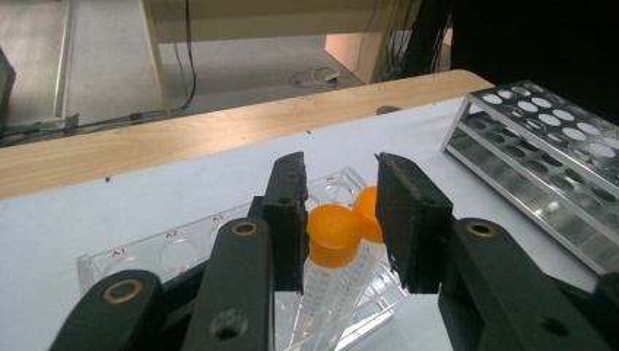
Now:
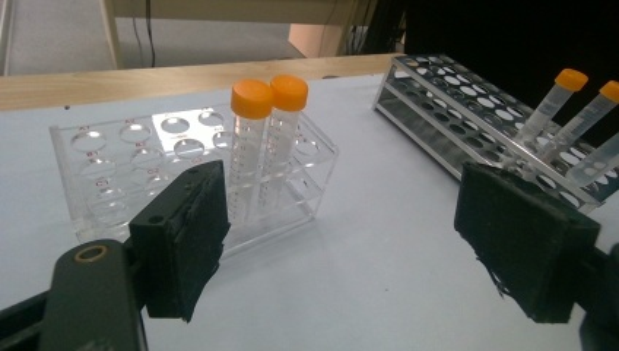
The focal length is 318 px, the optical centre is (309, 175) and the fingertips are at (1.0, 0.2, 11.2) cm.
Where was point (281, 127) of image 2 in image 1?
[366, 255]
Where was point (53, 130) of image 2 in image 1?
[81, 263]
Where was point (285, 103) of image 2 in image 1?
[372, 232]
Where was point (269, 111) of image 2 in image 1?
[355, 253]
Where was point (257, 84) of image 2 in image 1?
[337, 214]
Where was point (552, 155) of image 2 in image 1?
out of view
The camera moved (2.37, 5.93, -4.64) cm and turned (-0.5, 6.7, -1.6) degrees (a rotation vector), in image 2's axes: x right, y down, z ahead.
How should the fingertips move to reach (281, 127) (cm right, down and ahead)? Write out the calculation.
In image 1: (366, 255)
Lens distortion: small
With the camera's turn undone = (366, 255) rotated by (0.5, -6.7, 1.6) degrees = (326, 252)
Shift in y = 252 - 127 = 125 px
Pixels from centre = 252 - 175 = 77 px
Depth = (focal length · move down - pixels from centre · move ahead) / shift = (318 · 5.93 - 77 · (-4.64)) / 125 = (1885.74 - (-357.28)) / 125 = 2243.02 / 125 = 17.9 cm
Right of the camera = (x - centre x) · depth / focal length = (281 - 309) · 17.9 / 318 = -1.6 cm
Down from the camera = (y - centre y) · depth / focal length = (127 - 175) · 17.9 / 318 = -2.7 cm
Offset = (right, down, depth) - fingertips = (-1.6, -2.7, 17.9) - (1.0, 0.2, 11.2) = (-2.6, -2.9, 6.7) cm
If I closed now, would that point be between the fingertips? no
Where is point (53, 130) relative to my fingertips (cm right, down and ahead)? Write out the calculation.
In image 1: (81, 263)
Lens distortion: small
With the camera's turn undone = (81, 263) rotated by (0.5, -6.7, 1.6) degrees = (17, 261)
Shift in y = 261 - 130 = 131 px
Pixels from centre = 261 - 175 = 86 px
Depth = (focal length · move down - pixels from centre · move ahead) / shift = (318 · 5.93 - 86 · (-4.64)) / 131 = (1885.74 - (-399.04)) / 131 = 2284.78 / 131 = 17.4 cm
Right of the camera = (x - centre x) · depth / focal length = (53 - 309) · 17.4 / 318 = -14.0 cm
Down from the camera = (y - centre y) · depth / focal length = (130 - 175) · 17.4 / 318 = -2.5 cm
Offset = (right, down, depth) - fingertips = (-14.0, -2.5, 17.4) - (1.0, 0.2, 11.2) = (-15.0, -2.7, 6.2) cm
If I closed now, would that point be between the fingertips? no
